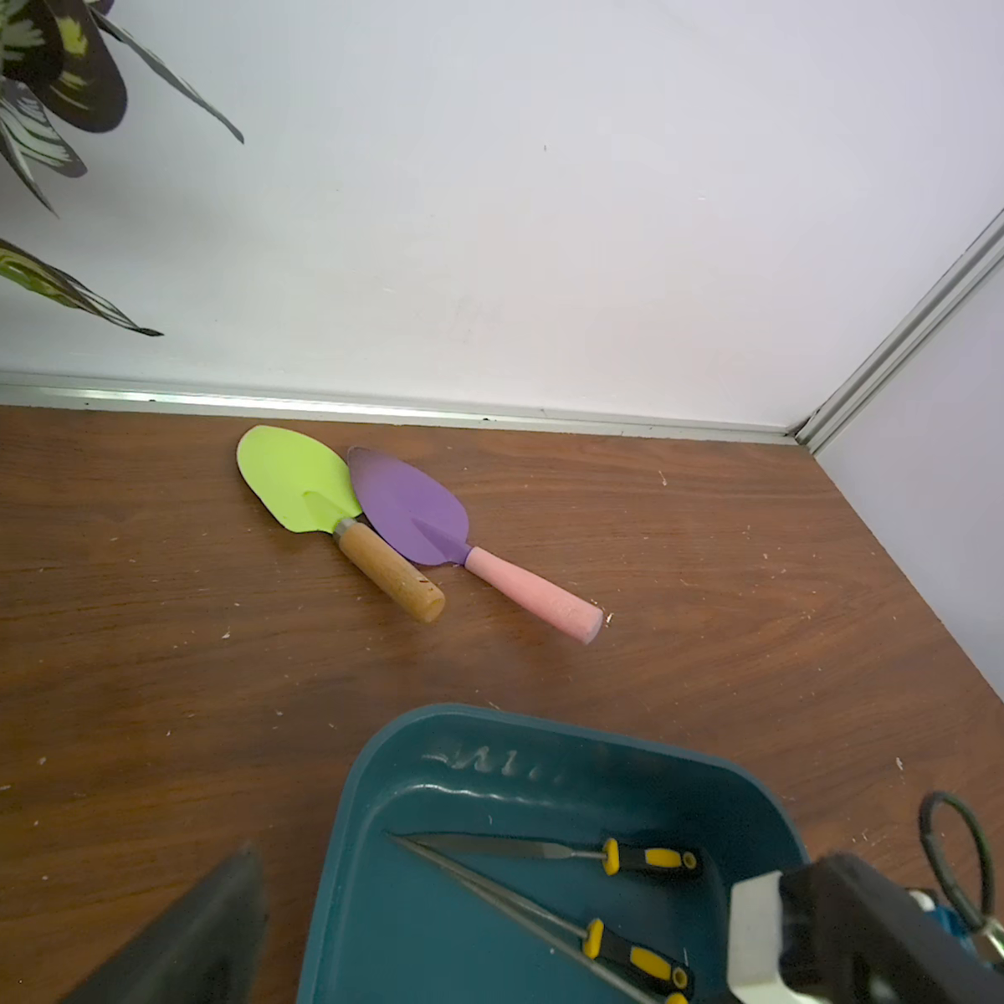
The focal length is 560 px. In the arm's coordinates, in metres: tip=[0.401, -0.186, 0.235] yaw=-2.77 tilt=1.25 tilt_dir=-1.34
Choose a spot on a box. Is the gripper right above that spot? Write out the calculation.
Box: pixel (423, 913)
Spot straight below the gripper: below the picture
Error right in the picture: about 0.031 m
Error up in the picture: about 0.038 m
Picture right, in the arm's axes = (cos(yaw), sin(yaw)) = (cos(-2.77), sin(-2.77)) = (-0.932, -0.363)
Picture up, in the arm's axes = (-sin(yaw), cos(yaw)) = (0.363, -0.932)
Move = error right * picture right + error up * picture up = 0.031 * (-0.932, -0.363) + 0.038 * (0.363, -0.932) = (-0.015, -0.047) m
Goal = tip + move = (0.401, -0.186) + (-0.015, -0.047) = (0.386, -0.233) m
Distance to move = sqrt((-0.015)^2 + (-0.047)^2) = 0.049 m
Lined up (within 0.02 m)? 0.049 >= 0.02, so no
